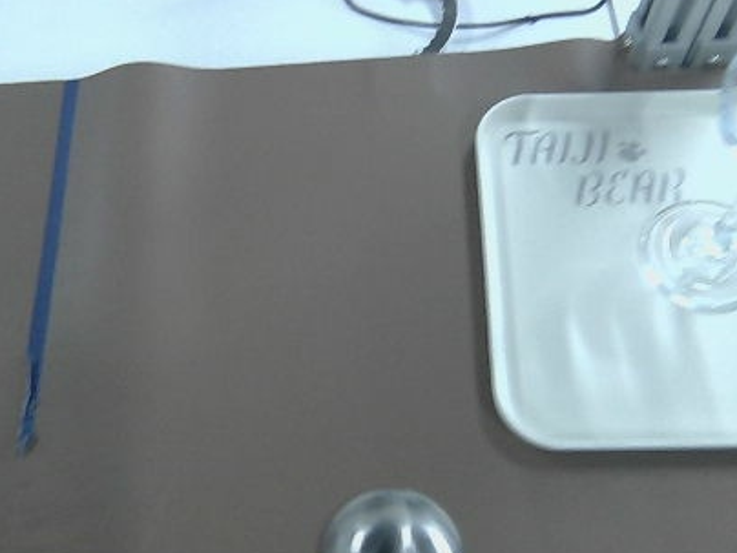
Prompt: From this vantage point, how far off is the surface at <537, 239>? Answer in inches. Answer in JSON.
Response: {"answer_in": 19.6}

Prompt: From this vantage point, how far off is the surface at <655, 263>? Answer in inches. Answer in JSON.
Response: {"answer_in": 19.2}

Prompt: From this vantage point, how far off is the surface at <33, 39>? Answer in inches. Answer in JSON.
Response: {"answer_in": 28.2}

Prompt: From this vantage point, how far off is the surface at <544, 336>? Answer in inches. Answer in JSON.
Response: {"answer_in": 18.6}

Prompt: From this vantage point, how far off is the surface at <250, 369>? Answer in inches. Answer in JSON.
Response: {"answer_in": 18.3}

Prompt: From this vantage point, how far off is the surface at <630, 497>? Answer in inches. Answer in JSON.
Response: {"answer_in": 17.0}

